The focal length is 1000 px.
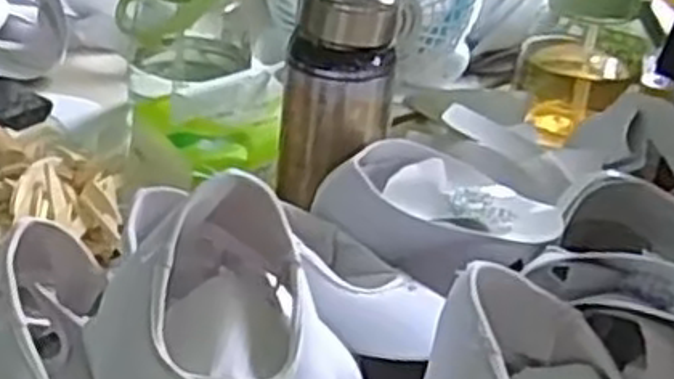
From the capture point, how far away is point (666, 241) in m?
0.75

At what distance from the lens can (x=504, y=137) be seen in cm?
84.1

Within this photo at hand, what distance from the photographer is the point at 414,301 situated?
1.954 feet

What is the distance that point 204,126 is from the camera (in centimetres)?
81.4

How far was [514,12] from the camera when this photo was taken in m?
1.10

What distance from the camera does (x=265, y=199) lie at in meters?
0.51

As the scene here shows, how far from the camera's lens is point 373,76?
69.4cm

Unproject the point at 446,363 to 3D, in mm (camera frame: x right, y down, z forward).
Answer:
(55, 88, 517)

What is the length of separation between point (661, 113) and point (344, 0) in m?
0.30

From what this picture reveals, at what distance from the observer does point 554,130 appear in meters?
1.06

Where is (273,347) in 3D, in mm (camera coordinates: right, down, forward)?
(-32, 80, 505)

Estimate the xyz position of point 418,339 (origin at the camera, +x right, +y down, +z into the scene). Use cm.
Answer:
(4.5, 8.5, 57.7)

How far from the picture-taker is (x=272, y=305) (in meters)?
0.52
